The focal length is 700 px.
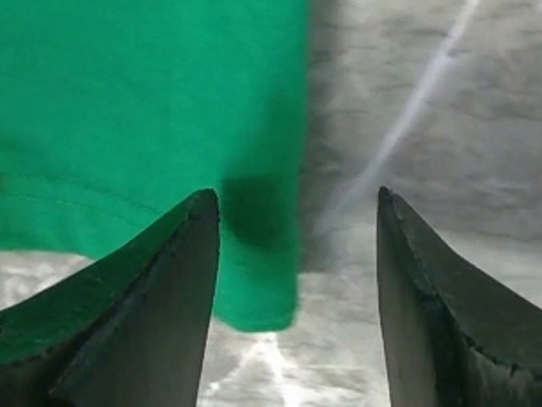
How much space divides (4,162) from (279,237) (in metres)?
0.075

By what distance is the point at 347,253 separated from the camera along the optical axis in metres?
0.178

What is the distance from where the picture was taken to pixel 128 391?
0.088 metres

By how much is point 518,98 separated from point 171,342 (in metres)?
0.086

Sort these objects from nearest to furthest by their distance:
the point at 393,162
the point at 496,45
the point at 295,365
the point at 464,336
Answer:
the point at 464,336 < the point at 496,45 < the point at 393,162 < the point at 295,365

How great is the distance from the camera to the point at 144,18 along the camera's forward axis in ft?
0.503

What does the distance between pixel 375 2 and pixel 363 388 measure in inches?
4.41

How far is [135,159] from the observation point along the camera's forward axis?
0.174 meters

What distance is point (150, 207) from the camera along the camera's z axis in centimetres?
18.1

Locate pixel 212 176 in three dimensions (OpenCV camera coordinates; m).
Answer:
(-0.014, -0.007, 0.167)

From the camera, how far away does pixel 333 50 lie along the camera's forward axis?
0.489 feet

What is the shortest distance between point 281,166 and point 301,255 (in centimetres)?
3.2

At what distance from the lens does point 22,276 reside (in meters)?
0.218

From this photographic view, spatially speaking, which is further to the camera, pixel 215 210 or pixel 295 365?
pixel 295 365

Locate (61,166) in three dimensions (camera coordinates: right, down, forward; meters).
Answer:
(-0.053, -0.010, 0.183)

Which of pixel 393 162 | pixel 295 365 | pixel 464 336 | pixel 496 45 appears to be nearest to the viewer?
pixel 464 336

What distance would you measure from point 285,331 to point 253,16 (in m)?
0.093

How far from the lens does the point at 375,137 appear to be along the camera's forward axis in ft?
0.518

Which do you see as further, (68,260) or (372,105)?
(68,260)

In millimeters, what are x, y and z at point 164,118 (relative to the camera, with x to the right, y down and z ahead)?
(-25, -20, 165)

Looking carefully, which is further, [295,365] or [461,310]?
[295,365]

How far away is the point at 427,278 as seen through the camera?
3.81 inches

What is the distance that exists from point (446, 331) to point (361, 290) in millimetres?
106
